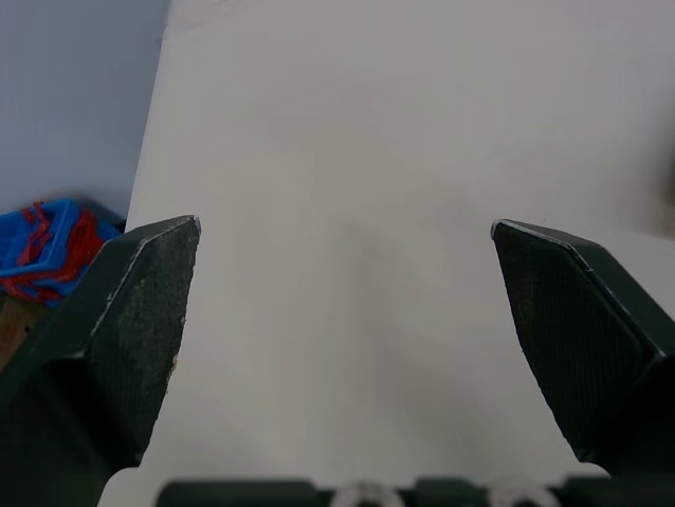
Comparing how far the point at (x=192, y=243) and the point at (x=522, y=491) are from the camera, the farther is the point at (x=192, y=243).
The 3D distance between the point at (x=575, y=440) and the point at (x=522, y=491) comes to 2 centimeters.
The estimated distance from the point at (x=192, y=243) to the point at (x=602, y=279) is 8 centimeters.
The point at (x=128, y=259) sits 7 centimeters from the camera.
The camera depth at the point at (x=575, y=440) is 7 centimeters.
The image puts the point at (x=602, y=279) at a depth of 7 centimeters.
